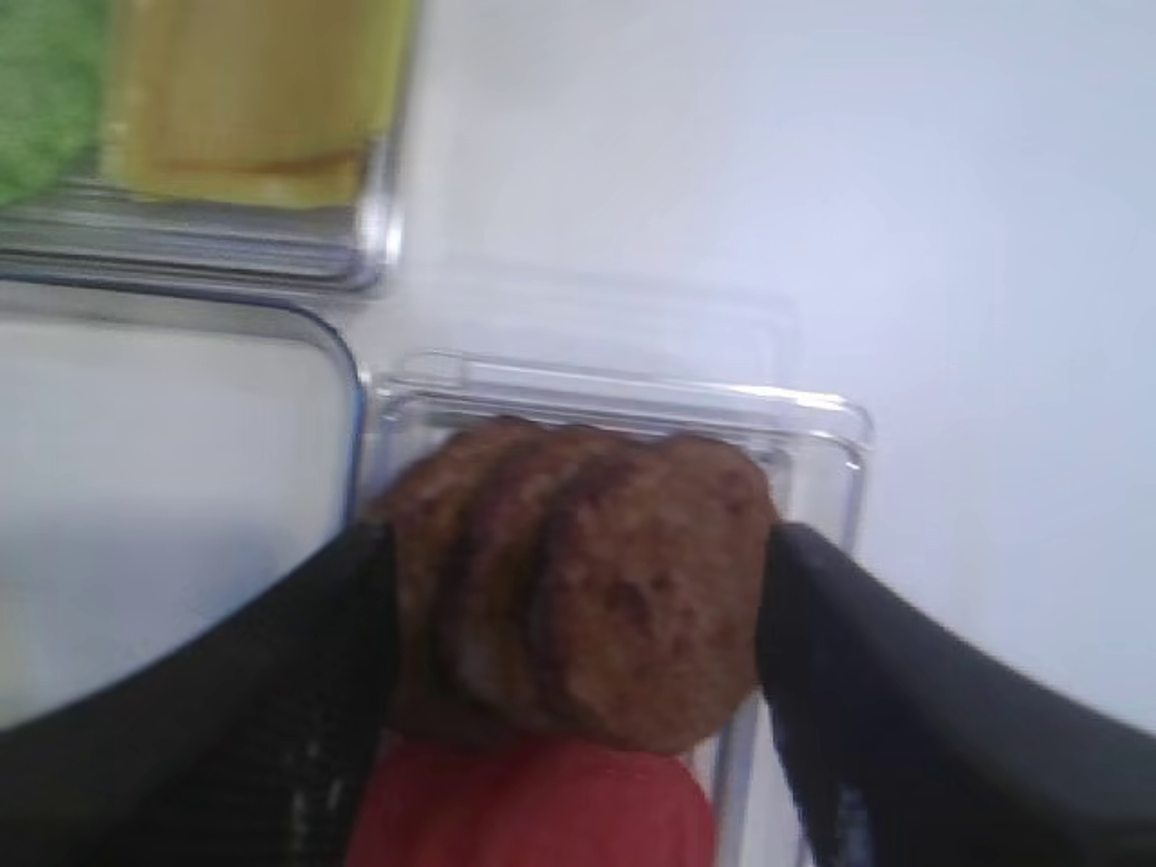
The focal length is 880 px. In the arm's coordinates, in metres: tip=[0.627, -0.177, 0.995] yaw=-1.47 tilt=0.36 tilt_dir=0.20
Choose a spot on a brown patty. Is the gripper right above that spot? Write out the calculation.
Brown patty: pixel (647, 587)
Spot straight below the gripper: (592, 495)
Error right in the picture ≈ 0.015 m
Error up in the picture ≈ -0.025 m
Picture right, in the arm's axes = (cos(yaw), sin(yaw)) = (cos(-1.47), sin(-1.47)) = (0.101, -0.995)
Picture up, in the arm's axes = (-sin(yaw), cos(yaw)) = (0.995, 0.101)
Move = error right * picture right + error up * picture up = 0.015 * (0.101, -0.995) + (-0.025) * (0.995, 0.101) = (-0.023, -0.017) m
New position = tip + move = (0.627, -0.177) + (-0.023, -0.017) = (0.604, -0.194) m
Distance to move = sqrt((-0.023)^2 + (-0.017)^2) = 0.029 m
Lined up (within 0.02 m)? 0.029 >= 0.02, so no
